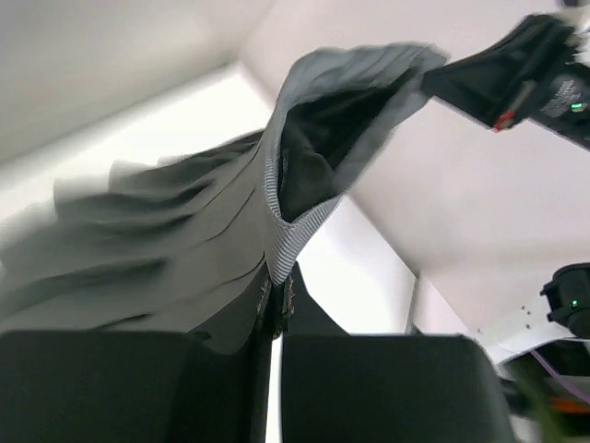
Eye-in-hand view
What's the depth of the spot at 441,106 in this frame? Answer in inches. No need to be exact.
The camera is 29 inches from the spot at 441,106.
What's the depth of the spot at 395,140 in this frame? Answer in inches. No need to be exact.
The camera is 32 inches from the spot at 395,140.
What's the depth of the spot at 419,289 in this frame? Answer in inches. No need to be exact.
The camera is 37 inches from the spot at 419,289.
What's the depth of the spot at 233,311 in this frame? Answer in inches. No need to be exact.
The camera is 4 inches from the spot at 233,311.
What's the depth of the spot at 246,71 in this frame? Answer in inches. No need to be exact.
The camera is 33 inches from the spot at 246,71.
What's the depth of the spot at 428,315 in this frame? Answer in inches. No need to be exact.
The camera is 36 inches from the spot at 428,315.
